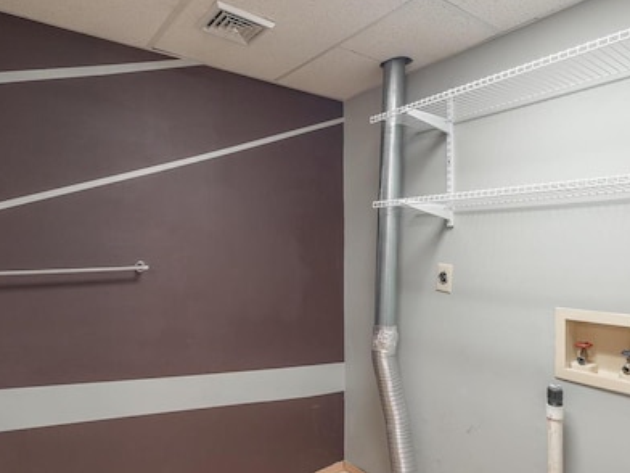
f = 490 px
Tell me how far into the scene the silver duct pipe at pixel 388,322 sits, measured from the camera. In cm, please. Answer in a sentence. The depth of the silver duct pipe at pixel 388,322 is 218.5 cm.
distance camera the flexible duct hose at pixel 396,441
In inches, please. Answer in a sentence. The camera sees the flexible duct hose at pixel 396,441 at a depth of 83.1 in.
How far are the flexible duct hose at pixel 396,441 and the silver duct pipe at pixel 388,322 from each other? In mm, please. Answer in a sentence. The estimated distance from the silver duct pipe at pixel 388,322 to the flexible duct hose at pixel 396,441 is 506 mm.
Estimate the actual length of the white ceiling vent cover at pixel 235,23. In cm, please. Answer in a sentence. Taking its longest dimension, the white ceiling vent cover at pixel 235,23 measures about 24.8 cm.
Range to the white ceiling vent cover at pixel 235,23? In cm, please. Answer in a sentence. The z-distance from the camera to the white ceiling vent cover at pixel 235,23 is 182.8 cm.
